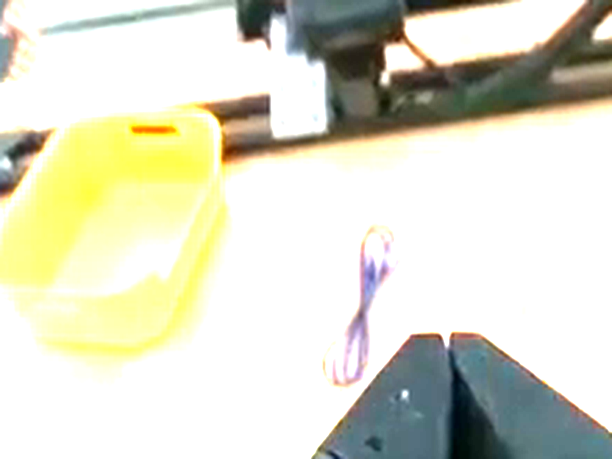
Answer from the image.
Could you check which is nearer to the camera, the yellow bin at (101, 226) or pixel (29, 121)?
The yellow bin at (101, 226), it seems.
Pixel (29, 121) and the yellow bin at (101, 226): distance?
The distance is about 20.3 cm.
